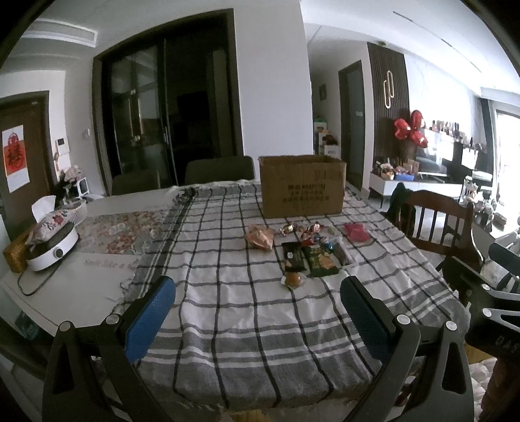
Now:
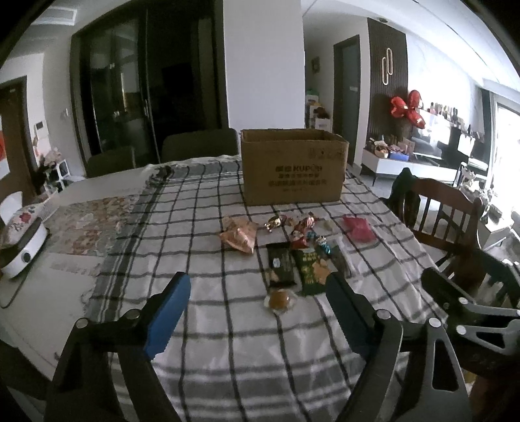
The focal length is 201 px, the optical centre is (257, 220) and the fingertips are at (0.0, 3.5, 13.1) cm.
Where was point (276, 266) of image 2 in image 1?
[290, 257]
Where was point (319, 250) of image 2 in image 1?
[323, 246]
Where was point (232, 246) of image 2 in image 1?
[255, 244]
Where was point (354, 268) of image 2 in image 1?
[351, 258]
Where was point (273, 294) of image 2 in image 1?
[288, 275]
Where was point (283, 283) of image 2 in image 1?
[295, 268]
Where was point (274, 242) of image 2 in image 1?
[287, 242]
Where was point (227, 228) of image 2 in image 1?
[250, 231]
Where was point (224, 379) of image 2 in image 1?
[250, 336]
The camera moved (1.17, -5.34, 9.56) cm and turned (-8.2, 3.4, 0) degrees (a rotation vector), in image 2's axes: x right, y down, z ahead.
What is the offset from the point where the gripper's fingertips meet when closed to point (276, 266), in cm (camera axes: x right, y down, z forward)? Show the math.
Same point in image 1: (290, 257)
Lens distortion: small
Corrected for the turn = (290, 257) rotated by (8.2, -3.4, 0) degrees = (277, 228)
Parallax in y = 228 - 266 = -38 px
Pixels from centre = 228 - 220 = 8 px
Depth = (focal length × move down - pixels from centre × move ahead) / parallax = (201 × (-5.34) - 8 × 9.56) / (-38) = (-1073.34 - 76.48) / (-38) = -1149.82 / (-38) = 30.3 cm
Right of the camera ≈ 2.9 cm
Down from the camera ≈ 7.1 cm
Offset = (right, down, depth) - fingertips = (2.9, 7.1, 30.3) - (0.0, 3.5, 13.1) = (2.9, 3.6, 17.2) cm
Between the fingers? no
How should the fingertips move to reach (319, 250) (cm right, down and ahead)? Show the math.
Same point in image 1: (323, 246)
Lens distortion: small
Corrected for the turn = (323, 246) rotated by (8.2, -3.4, 0) degrees = (310, 217)
Parallax in y = 217 - 250 = -33 px
Pixels from centre = 217 - 220 = -3 px
Depth = (focal length × move down - pixels from centre × move ahead) / parallax = (201 × (-5.34) - (-3) × 9.56) / (-33) = (-1073.34 - (-28.68)) / (-33) = -1044.66 / (-33) = 31.7 cm
Right of the camera ≈ 10.2 cm
Down from the camera ≈ 4.8 cm
Offset = (right, down, depth) - fingertips = (10.2, 4.8, 31.7) - (0.0, 3.5, 13.1) = (10.2, 1.3, 18.6) cm
Between the fingers? no
